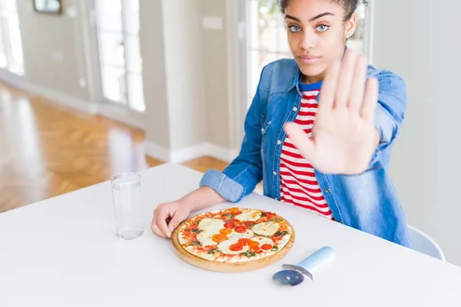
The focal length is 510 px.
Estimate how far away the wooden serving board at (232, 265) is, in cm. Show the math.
Opposite edges: (172, 246), (294, 242)
True span across the view ≈ 23.4 cm
Span in pixels = sqrt((294 - 172)^2 + (246 - 242)^2) = 122 px
Distance from the camera = focal length * true span / span in pixels = 510 * 23.4 / 122 = 97.8 cm
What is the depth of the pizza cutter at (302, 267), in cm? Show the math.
Opposite edges: (272, 279), (334, 252)
True span across the view ≈ 12.9 cm
Span in pixels = sqrt((334 - 272)^2 + (279 - 252)^2) = 68 px
Distance from the camera = focal length * true span / span in pixels = 510 * 12.9 / 68 = 96.8 cm
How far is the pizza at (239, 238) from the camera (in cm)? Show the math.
Opposite edges: (172, 234), (292, 234)
True span across the view ≈ 25.7 cm
Span in pixels = 292 - 172 = 120 px
Distance from the camera = focal length * true span / span in pixels = 510 * 25.7 / 120 = 109.2 cm
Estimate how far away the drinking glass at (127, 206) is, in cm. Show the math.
Opposite edges: (124, 172), (131, 239)
True span across the view ≈ 15.4 cm
Span in pixels = sqrt((131 - 124)^2 + (239 - 172)^2) = 67 px
Distance from the camera = focal length * true span / span in pixels = 510 * 15.4 / 67 = 117.2 cm
